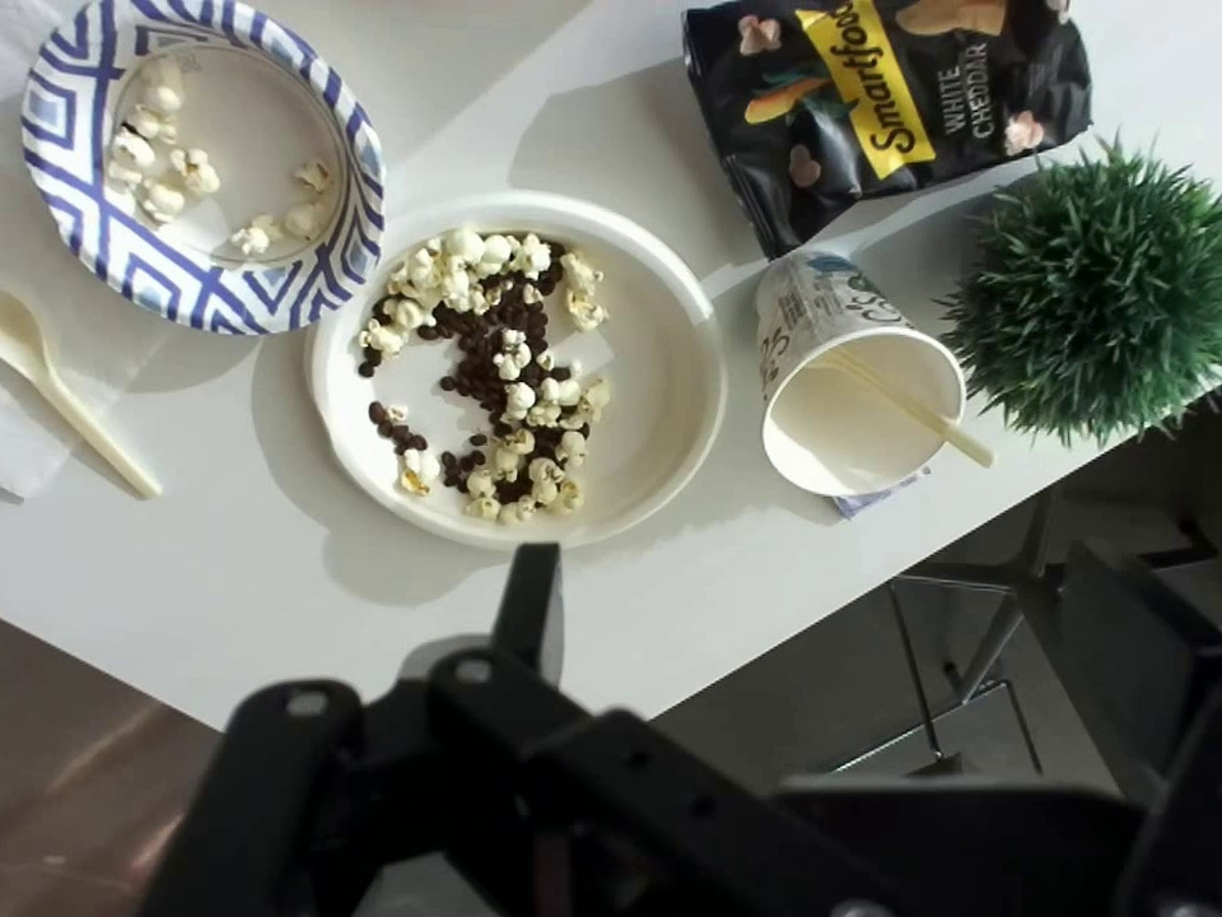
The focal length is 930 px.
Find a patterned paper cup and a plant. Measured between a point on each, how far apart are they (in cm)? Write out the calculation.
Patterned paper cup: pixel (802, 319), depth ≈ 41.8 cm
Plant: pixel (1113, 292), depth ≈ 38.3 cm
Offset across the image ≈ 12.2 cm
Depth offset = 41.8 - 38.3 = 3.5 cm
Distance = sqrt(offset across the image^2 + depth offset^2) = sqrt(12.2^2 + 3.5^2) = 12.7 cm
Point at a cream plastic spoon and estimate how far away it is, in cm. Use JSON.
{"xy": [13, 333], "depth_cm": 47.5}
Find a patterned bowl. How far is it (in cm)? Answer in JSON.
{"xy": [203, 294], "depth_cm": 44.7}
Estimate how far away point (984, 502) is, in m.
0.597
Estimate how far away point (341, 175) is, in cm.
43.5
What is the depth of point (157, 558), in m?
0.574
